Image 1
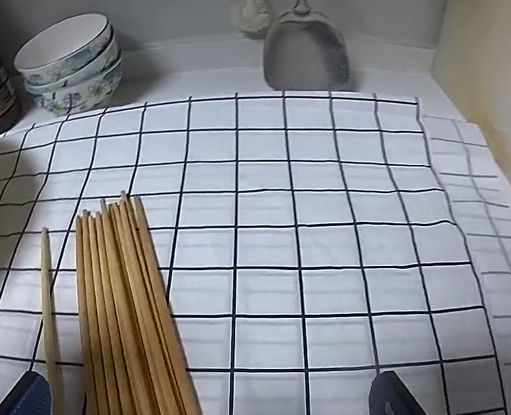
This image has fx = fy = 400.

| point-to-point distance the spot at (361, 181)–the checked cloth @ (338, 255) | 8.6 centimeters |
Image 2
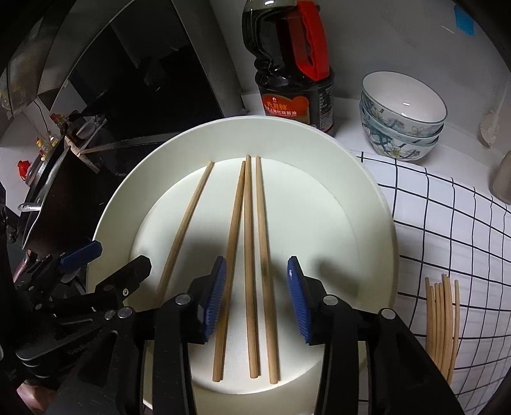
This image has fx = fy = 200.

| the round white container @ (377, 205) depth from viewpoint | 11.9 centimeters |
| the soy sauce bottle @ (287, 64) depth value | 16.4 centimeters |
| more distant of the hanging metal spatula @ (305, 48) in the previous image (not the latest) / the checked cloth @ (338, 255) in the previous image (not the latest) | The hanging metal spatula |
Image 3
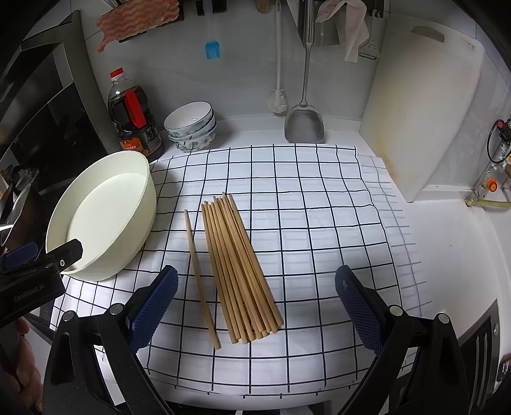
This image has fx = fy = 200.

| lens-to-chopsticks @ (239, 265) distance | 28.1 centimeters |
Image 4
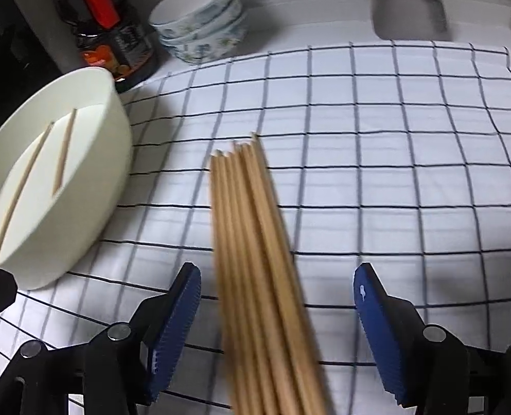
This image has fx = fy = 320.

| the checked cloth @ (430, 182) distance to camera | 22.7 centimeters |
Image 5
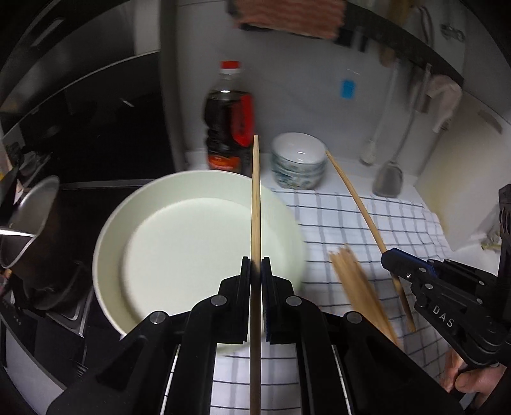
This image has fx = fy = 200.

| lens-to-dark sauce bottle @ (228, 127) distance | 32.2 centimeters |
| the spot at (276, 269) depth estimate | 27.7 centimeters |
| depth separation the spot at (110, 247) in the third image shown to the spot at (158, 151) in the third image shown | 22.1 centimeters |
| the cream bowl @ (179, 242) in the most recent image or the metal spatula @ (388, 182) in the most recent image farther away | The metal spatula |
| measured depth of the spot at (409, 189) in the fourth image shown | 22.9 centimeters |
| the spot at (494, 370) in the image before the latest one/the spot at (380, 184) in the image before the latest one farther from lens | The spot at (380, 184) in the image before the latest one |
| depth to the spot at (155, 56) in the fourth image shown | 42.3 centimeters |
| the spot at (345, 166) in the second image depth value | 14.8 centimeters |
